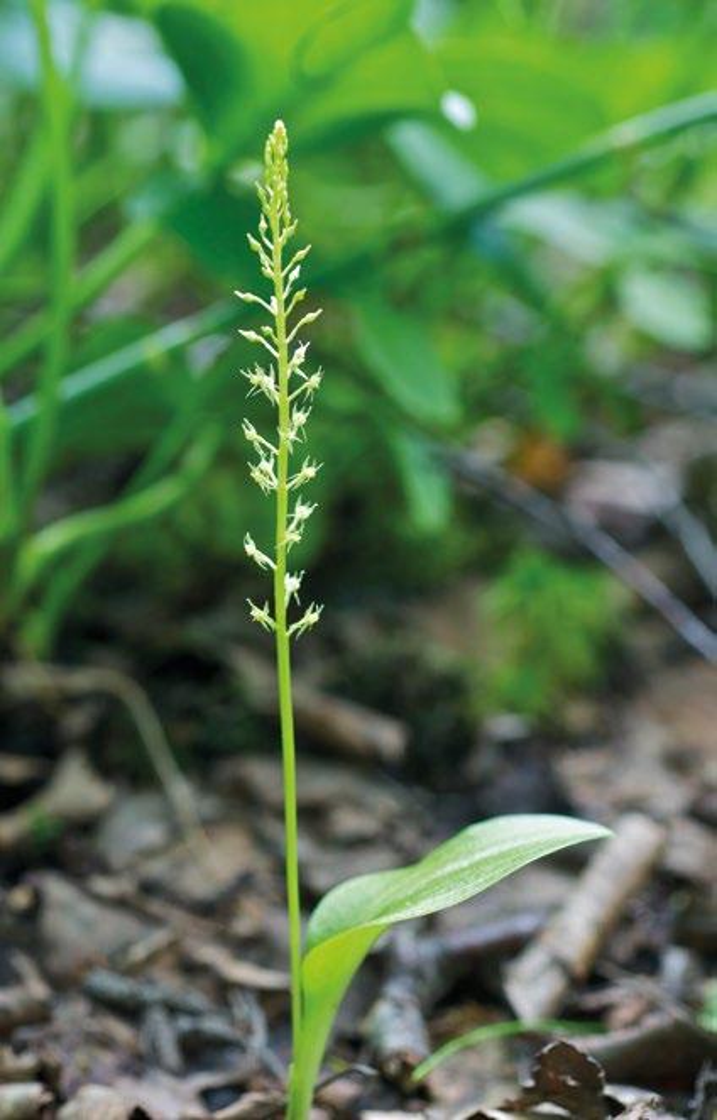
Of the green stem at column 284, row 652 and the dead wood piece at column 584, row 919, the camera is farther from the dead wood piece.
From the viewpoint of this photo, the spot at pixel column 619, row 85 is 49.7 cm away.
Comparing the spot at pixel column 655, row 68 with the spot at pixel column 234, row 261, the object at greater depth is the spot at pixel column 655, row 68.
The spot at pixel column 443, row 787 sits 44.5 cm from the camera.
